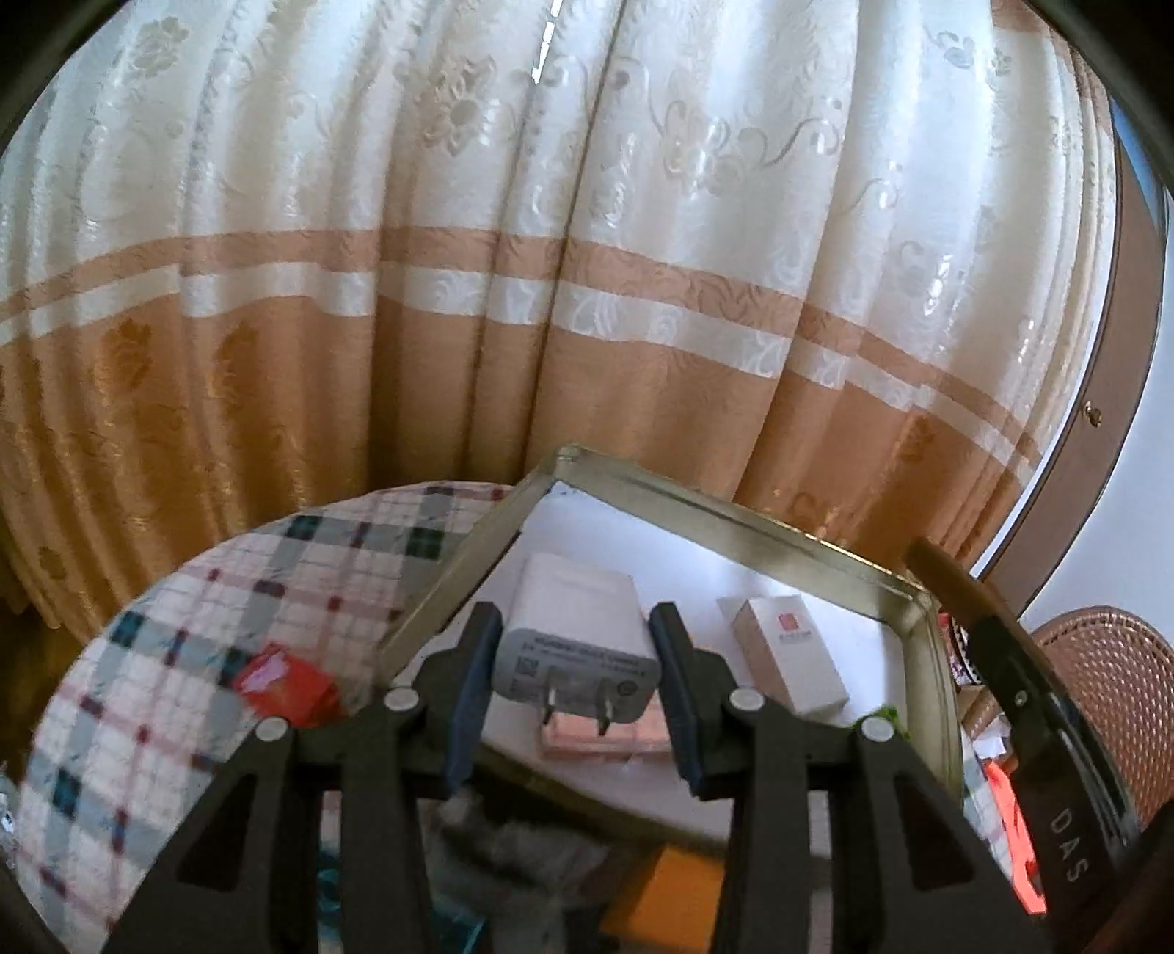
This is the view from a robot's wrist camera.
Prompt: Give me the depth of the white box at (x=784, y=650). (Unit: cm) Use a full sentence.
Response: Relative to the camera, the white box at (x=784, y=650) sits at a depth of 21.1 cm.

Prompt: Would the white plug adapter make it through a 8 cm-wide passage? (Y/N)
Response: Y

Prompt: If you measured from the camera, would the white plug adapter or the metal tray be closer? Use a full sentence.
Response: In this photo, of the white plug adapter and the metal tray, the one closer to the camera is the white plug adapter.

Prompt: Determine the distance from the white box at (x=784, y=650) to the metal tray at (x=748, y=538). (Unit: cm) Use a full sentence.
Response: The actual distance between the white box at (x=784, y=650) and the metal tray at (x=748, y=538) is close to 9.0 cm.

